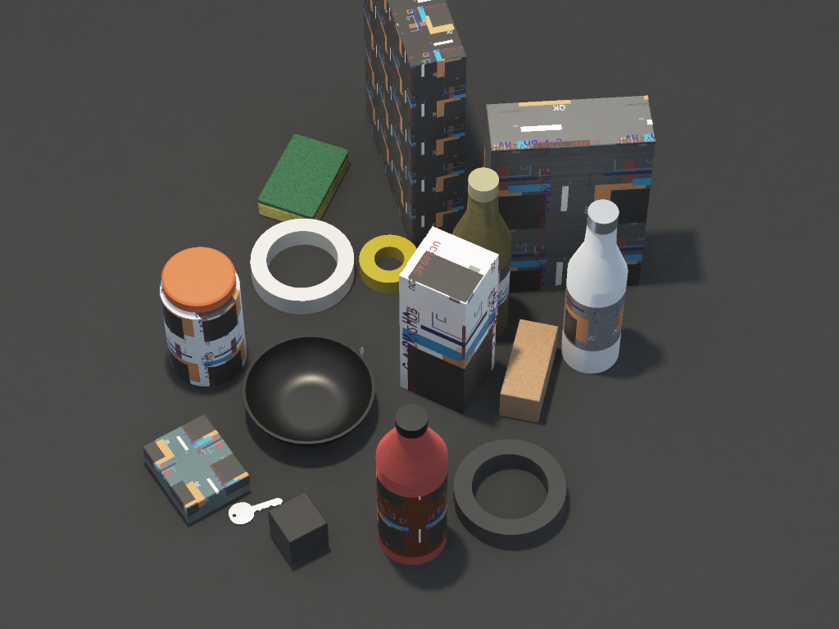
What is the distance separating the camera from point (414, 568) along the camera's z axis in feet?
7.860

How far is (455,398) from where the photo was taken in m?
2.485

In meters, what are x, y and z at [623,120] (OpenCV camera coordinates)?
(0.202, -0.192, 2.424)

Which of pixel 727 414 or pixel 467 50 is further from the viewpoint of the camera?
pixel 467 50

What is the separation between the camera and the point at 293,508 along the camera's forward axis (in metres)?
2.387

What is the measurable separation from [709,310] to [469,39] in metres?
0.458

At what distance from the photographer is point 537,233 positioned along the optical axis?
8.247 feet

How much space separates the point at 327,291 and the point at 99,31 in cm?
47.5

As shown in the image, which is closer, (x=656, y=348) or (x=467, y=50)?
(x=656, y=348)

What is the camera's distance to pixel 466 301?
2.348 metres

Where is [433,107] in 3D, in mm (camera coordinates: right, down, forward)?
(13, -206, 2444)

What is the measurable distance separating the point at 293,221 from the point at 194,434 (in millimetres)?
290

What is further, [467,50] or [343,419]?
[467,50]

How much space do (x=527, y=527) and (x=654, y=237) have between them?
0.406 m

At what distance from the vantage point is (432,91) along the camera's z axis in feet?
7.952

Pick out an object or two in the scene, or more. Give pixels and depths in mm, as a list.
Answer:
- jar [203,316]: 2421 mm

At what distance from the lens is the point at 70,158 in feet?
8.867

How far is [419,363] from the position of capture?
246.9cm
